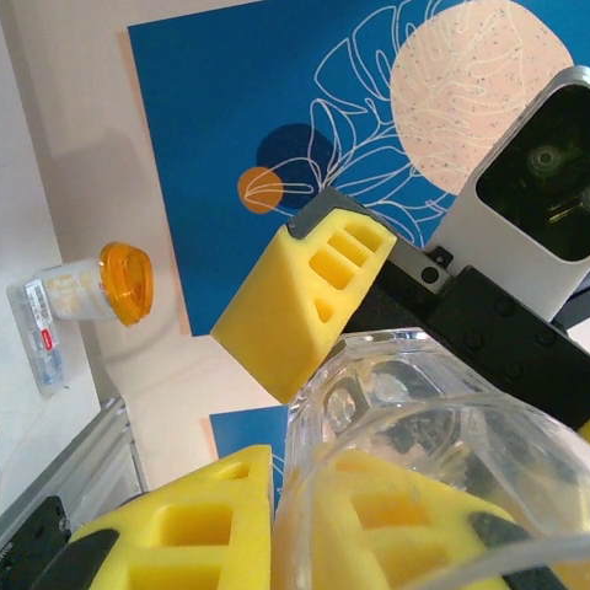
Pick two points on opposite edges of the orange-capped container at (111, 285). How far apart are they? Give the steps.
Physical size ≈ 11.8 cm
Edge pixels: (54, 311), (152, 271)
Size in the image = √((152 − 54)² + (311 − 271)²) = 106 px
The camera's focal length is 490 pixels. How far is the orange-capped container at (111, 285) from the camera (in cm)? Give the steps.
Distance = focal length × physical size ÷ size in the image = 490 × 11.8 ÷ 106 = 54.5 cm
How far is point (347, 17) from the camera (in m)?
0.601
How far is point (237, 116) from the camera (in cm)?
63.1
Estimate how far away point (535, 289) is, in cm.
15.8
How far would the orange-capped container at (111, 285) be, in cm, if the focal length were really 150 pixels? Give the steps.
Distance = focal length × physical size ÷ size in the image = 150 × 11.8 ÷ 106 = 16.7 cm
